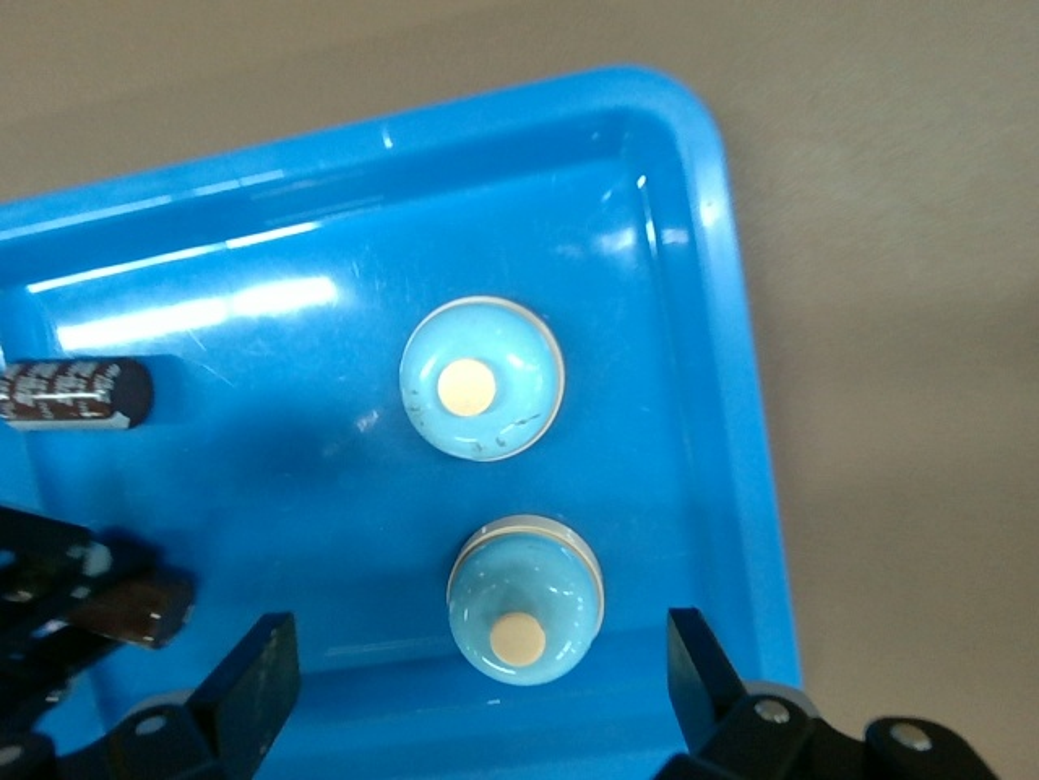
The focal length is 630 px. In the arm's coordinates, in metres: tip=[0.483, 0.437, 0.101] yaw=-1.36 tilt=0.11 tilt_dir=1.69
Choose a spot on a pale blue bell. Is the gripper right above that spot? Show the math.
Pale blue bell: at (523, 600)
Spot straight below the gripper: (518, 519)
Error right in the picture ≈ 0.005 m
Error up in the picture ≈ -0.021 m
Picture right, in the arm's axes = (cos(yaw), sin(yaw)) = (cos(-1.36), sin(-1.36)) = (0.209, -0.978)
Picture up, in the arm's axes = (-sin(yaw), cos(yaw)) = (0.978, 0.209)
Move = error right × picture right + error up × picture up = 0.005 × (0.209, -0.978) + (-0.021) × (0.978, 0.209) = (-0.019, -0.009) m
Goal = tip + move = (0.483, 0.437) + (-0.019, -0.009) = (0.464, 0.428) m
Length of the move = √((-0.019)² + (-0.009)²) = 0.021 m
Lined up (within 0.02 m)? 0.021 ≥ 0.02, so no
